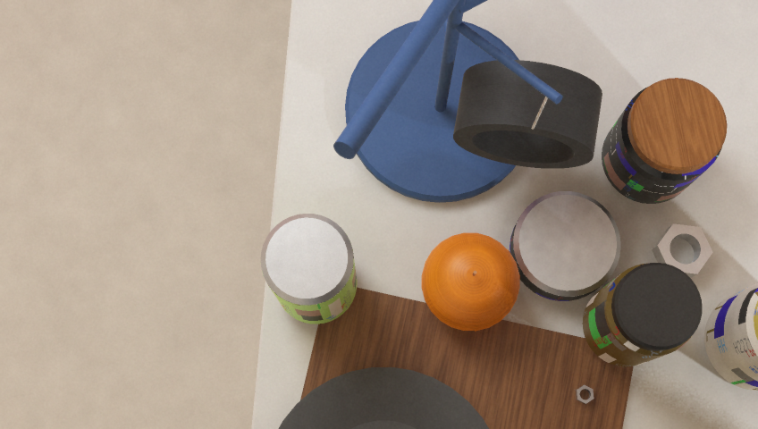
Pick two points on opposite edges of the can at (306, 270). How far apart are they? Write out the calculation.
Actual size: about 6.3 cm
Opposite edges: (271, 288), (351, 248)
Size in pixels = sqrt((351 - 271)^2 + (288 - 248)^2) = 89 px
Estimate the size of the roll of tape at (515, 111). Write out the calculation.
Actual size: about 10.1 cm
Opposite edges: (458, 104), (597, 123)
Size in pixels = sqrt((597 - 458)^2 + (123 - 104)^2) = 140 px
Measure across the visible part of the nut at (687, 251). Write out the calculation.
Actual size: about 4.0 cm
Opposite edges: (663, 233), (704, 263)
Size in pixels = sqrt((704 - 663)^2 + (263 - 233)^2) = 51 px
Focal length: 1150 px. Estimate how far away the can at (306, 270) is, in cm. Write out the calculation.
Distance from the camera = focal length * actual size / size in pixels = 1150 * 6.3 / 89 = 81.4 cm
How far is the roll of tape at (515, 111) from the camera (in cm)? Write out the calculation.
Distance from the camera = focal length * actual size / size in pixels = 1150 * 10.1 / 140 = 83.0 cm
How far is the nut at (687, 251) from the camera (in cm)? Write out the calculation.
Distance from the camera = focal length * actual size / size in pixels = 1150 * 4.0 / 51 = 90.2 cm
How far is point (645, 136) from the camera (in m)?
0.846
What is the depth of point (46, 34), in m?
1.663
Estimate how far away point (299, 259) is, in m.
0.808
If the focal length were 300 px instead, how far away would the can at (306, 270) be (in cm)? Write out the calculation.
Distance from the camera = focal length * actual size / size in pixels = 300 * 6.3 / 89 = 21.2 cm
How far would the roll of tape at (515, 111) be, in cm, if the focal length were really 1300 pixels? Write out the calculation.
Distance from the camera = focal length * actual size / size in pixels = 1300 * 10.1 / 140 = 93.8 cm
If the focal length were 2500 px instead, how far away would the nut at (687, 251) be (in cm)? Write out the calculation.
Distance from the camera = focal length * actual size / size in pixels = 2500 * 4.0 / 51 = 196.1 cm
